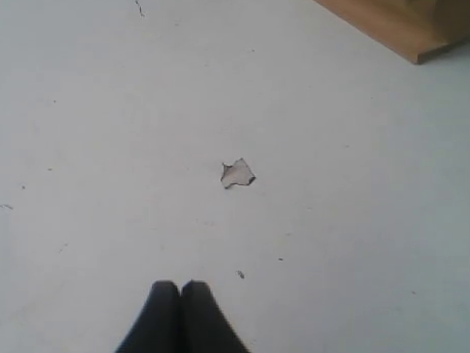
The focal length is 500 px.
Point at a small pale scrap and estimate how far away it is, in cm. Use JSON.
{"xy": [239, 175], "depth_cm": 30.5}
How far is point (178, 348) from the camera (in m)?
0.09
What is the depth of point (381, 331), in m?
0.23
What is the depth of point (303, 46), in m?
0.38
